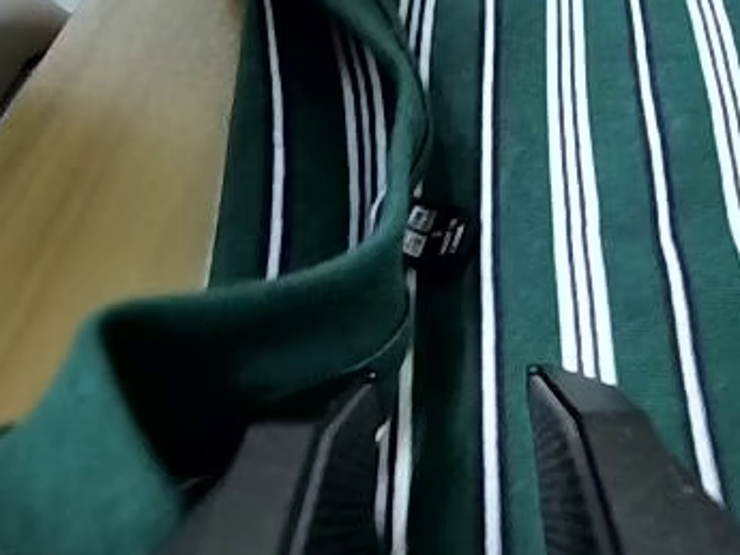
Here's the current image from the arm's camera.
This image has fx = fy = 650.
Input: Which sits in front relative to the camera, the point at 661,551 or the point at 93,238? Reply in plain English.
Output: Of the point at 661,551 and the point at 93,238, the camera is closer to the point at 661,551.
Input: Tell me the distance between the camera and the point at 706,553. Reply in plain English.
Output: The estimated depth of the point at 706,553 from the camera is 5.7 cm.
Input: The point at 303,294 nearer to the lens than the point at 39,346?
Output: yes
